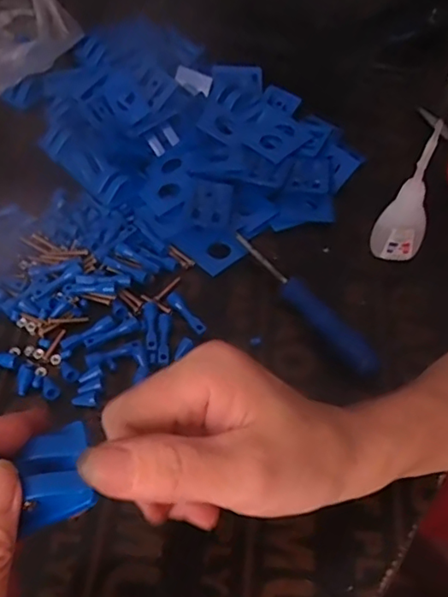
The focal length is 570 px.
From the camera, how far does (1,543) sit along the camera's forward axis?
0.177 metres

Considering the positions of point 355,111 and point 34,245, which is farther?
point 355,111

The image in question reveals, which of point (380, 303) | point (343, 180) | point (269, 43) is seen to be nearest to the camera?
point (380, 303)

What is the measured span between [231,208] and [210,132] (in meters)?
0.077

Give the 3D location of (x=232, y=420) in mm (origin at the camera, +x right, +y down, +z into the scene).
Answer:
(4, 46, 208)

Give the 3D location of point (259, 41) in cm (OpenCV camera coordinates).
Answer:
(3.6, -24.5, 58.3)

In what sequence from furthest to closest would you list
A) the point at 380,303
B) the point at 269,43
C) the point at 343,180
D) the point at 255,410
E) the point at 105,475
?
1. the point at 269,43
2. the point at 343,180
3. the point at 380,303
4. the point at 255,410
5. the point at 105,475

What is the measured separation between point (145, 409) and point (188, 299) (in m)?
0.196

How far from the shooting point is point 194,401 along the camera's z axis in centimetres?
21.0

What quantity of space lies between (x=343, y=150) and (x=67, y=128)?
0.774 feet

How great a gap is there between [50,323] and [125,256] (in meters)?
0.073

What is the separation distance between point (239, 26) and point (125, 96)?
0.515ft

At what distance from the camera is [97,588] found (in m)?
0.284

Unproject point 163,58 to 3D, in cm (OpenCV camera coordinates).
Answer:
(-5.3, -21.2, 54.3)

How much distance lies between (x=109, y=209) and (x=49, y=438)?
0.271 metres

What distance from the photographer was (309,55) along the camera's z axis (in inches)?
22.00

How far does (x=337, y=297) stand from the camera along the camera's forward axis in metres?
0.404

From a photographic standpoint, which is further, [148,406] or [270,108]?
[270,108]

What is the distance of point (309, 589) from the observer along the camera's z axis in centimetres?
28.2

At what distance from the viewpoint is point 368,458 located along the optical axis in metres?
0.231

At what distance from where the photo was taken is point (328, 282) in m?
0.411

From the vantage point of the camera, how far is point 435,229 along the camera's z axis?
437 millimetres

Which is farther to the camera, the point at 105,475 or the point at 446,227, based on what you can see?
the point at 446,227
